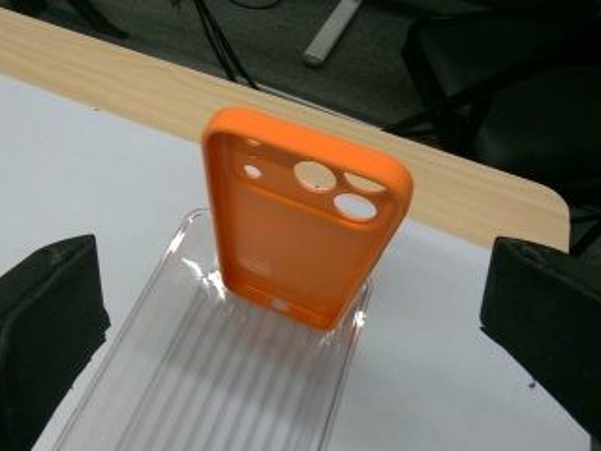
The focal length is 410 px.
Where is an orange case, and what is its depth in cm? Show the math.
Position in the image: (303, 235)
Opposite edges: (208, 193), (381, 250)
Span in the image = sqrt((381 - 208)^2 + (250 - 193)^2) = 182 px
True span: about 7.5 cm
Distance from the camera = focal length * true span / span in the image = 410 * 7.5 / 182 = 16.9 cm
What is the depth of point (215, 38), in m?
1.410
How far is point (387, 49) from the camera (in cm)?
139.1
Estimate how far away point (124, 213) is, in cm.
30.0
